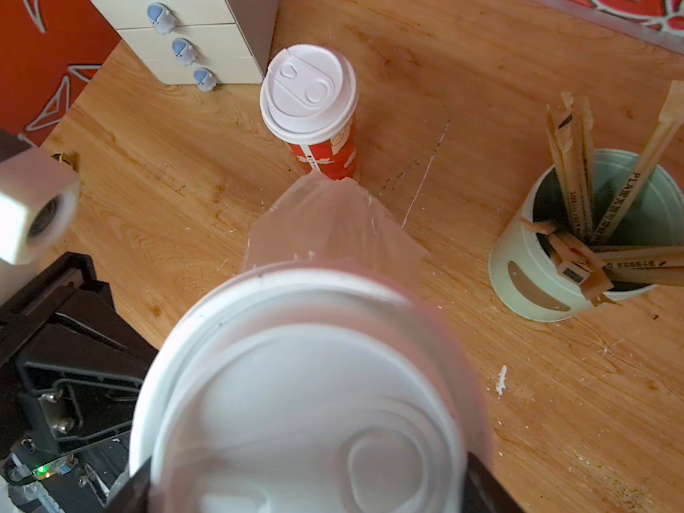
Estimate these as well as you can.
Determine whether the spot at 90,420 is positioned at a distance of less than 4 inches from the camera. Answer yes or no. No
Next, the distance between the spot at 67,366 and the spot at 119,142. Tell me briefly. 20.3 inches
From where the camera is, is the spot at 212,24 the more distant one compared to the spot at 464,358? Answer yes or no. Yes
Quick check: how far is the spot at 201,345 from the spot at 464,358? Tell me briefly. Approximately 2.5 inches.
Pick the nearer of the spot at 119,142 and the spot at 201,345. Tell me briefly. The spot at 201,345, I think.
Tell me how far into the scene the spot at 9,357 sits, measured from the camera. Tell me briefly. Approximately 6.7 inches.
